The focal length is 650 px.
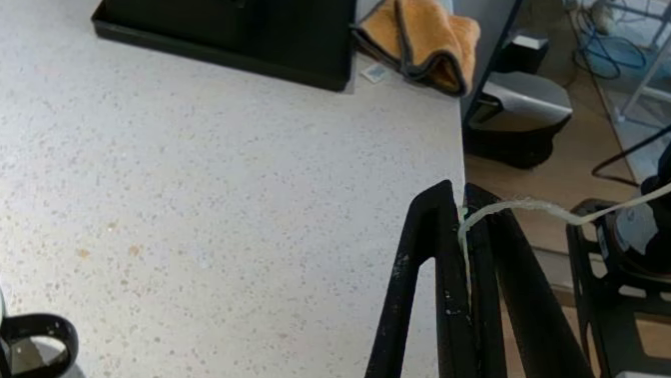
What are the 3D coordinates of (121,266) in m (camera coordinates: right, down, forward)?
(-0.146, 0.054, 0.462)

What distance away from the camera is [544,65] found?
241.4cm

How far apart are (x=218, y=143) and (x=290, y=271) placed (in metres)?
0.14

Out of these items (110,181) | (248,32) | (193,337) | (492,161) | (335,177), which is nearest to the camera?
(193,337)

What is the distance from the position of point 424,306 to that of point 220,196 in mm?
184

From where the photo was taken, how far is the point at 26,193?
486mm

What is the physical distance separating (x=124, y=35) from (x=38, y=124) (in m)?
0.13

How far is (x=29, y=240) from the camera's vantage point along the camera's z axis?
1.507ft

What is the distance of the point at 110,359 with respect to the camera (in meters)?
0.41

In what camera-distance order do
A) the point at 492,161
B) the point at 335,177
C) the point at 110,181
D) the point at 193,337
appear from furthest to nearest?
the point at 492,161
the point at 335,177
the point at 110,181
the point at 193,337

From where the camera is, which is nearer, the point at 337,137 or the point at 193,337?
the point at 193,337

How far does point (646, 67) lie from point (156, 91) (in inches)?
98.68

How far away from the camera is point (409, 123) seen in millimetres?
656

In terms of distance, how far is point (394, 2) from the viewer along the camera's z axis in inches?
29.47

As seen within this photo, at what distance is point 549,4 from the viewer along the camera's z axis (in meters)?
2.78

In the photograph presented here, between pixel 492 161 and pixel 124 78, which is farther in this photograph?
pixel 492 161

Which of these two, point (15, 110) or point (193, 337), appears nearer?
point (193, 337)

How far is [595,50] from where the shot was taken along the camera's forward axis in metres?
2.62

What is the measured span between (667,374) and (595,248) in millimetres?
153

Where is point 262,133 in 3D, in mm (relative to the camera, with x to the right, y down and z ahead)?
(-63, -48, 591)

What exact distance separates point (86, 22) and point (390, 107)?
295 mm

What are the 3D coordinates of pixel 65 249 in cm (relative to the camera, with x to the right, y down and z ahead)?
(-18.3, 4.2, 46.1)

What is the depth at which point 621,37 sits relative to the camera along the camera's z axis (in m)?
2.74
